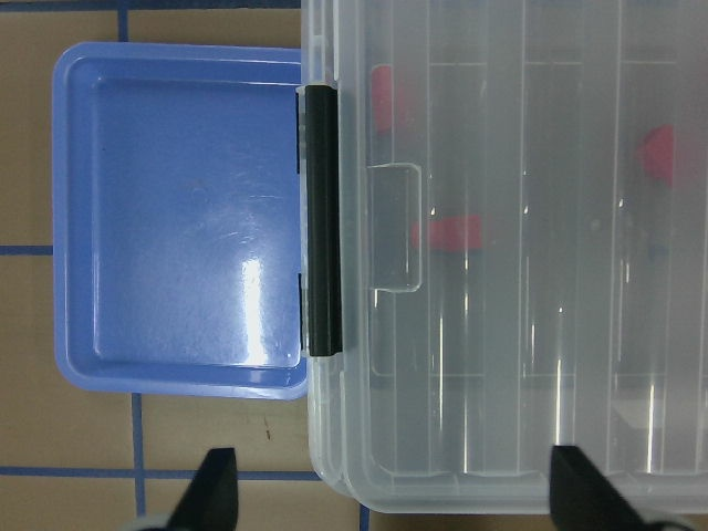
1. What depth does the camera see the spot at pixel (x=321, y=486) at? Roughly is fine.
53 cm
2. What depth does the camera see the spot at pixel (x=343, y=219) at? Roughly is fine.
34 cm
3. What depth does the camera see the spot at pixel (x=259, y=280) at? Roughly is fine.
51 cm
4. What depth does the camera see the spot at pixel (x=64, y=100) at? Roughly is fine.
48 cm
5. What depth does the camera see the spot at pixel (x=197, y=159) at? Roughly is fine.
50 cm
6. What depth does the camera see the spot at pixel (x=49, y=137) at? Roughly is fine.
51 cm
